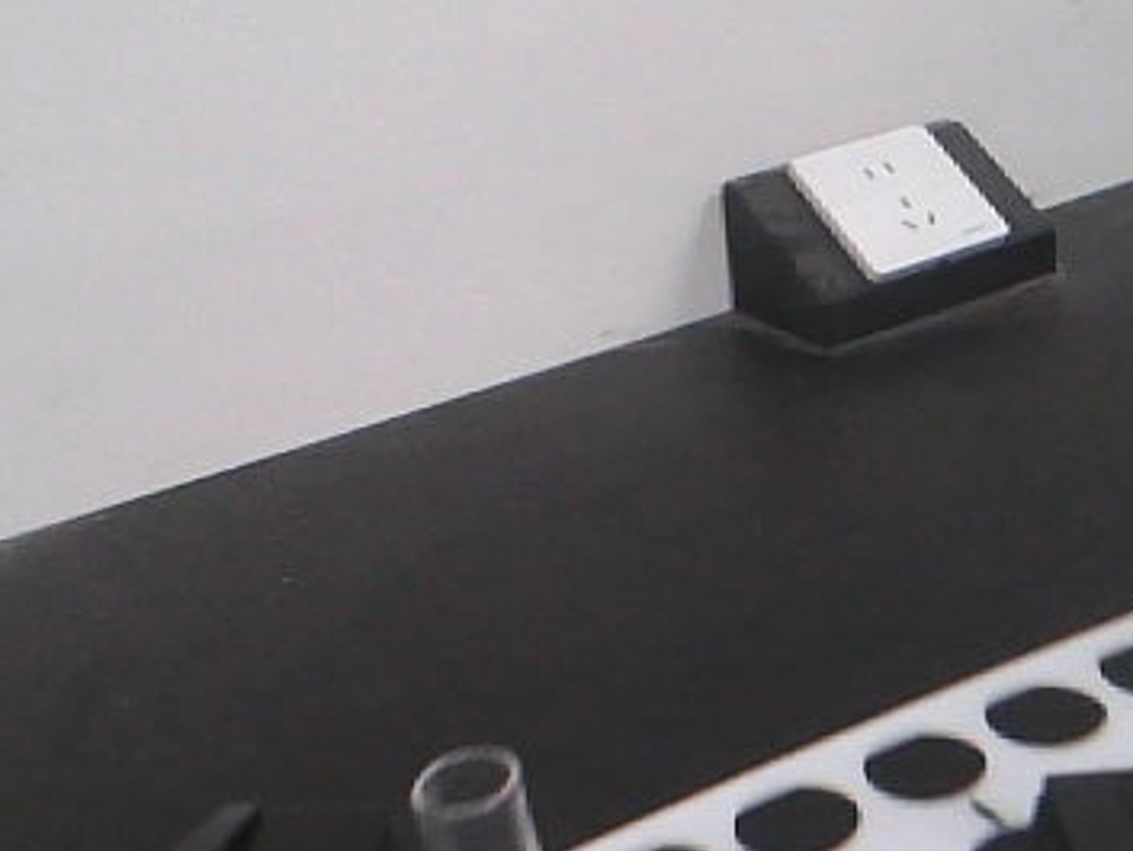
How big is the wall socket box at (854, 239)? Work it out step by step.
Real size ≈ 15.4 cm
Endpoints: (733, 280), (1016, 186)
Size in pixels = √((1016 - 733)² + (280 - 186)²) = 298 px
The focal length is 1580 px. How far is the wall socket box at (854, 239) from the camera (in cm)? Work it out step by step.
Distance = focal length × real size / size in pixels = 1580 × 15.4 / 298 = 81.7 cm
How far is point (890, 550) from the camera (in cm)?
57.6
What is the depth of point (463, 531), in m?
0.63
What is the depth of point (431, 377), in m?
0.76
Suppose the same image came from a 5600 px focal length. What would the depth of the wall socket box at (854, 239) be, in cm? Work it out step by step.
Distance = focal length × real size / size in pixels = 5600 × 15.4 / 298 = 289.4 cm
